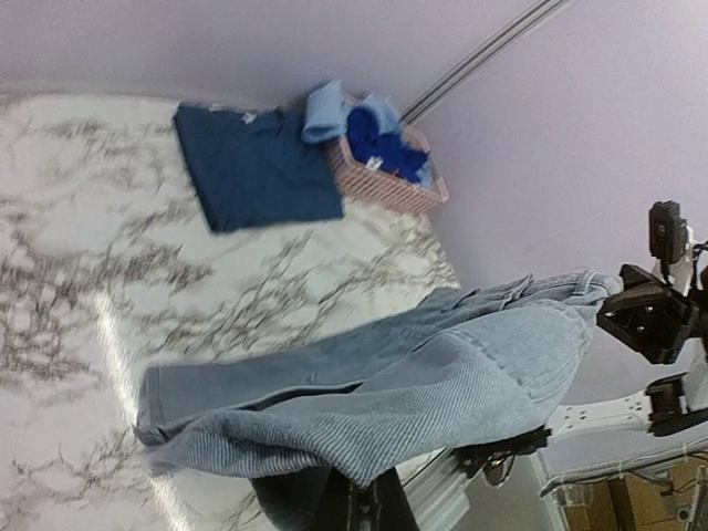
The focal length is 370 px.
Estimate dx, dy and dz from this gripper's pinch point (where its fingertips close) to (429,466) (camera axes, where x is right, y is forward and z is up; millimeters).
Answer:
(112, 460, -265)

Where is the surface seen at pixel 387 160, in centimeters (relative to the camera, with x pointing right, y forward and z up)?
(5.7, 77.3, 23.9)

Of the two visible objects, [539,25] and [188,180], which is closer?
[188,180]

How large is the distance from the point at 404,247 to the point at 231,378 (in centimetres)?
47.4

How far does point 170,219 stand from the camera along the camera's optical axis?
45.1 cm

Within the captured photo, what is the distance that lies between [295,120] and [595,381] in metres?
0.839

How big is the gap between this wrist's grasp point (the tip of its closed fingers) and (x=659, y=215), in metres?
0.333

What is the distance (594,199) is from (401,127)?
0.464 m

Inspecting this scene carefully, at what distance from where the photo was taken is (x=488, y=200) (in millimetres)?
831

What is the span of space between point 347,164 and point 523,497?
2.604 feet

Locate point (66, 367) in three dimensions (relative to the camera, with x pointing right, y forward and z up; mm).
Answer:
(-302, 293, -97)

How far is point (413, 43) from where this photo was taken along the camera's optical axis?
0.670 m

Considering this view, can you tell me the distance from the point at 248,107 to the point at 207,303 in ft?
1.393

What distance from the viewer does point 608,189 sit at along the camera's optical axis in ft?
2.091

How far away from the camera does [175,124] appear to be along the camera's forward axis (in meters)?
0.513

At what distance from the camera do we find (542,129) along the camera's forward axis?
71.8 cm

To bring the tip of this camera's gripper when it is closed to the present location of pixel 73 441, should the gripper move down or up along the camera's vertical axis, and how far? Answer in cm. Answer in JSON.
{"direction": "down", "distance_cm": 11.4}

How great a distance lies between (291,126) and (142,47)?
0.312m

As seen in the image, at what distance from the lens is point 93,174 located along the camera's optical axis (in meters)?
0.393

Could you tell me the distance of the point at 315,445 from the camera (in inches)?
3.23

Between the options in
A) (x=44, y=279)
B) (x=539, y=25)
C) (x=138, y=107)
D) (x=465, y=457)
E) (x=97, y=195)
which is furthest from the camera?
(x=539, y=25)

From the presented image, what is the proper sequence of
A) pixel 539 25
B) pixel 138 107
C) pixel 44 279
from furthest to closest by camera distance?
pixel 539 25 > pixel 138 107 > pixel 44 279

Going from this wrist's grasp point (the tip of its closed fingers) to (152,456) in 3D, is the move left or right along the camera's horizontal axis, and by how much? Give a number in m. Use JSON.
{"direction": "left", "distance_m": 0.218}

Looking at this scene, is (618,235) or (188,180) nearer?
(188,180)

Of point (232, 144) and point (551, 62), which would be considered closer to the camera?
point (232, 144)

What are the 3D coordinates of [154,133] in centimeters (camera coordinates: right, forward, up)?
(-31.4, 48.2, 21.2)

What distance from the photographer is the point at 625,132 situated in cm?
59.3
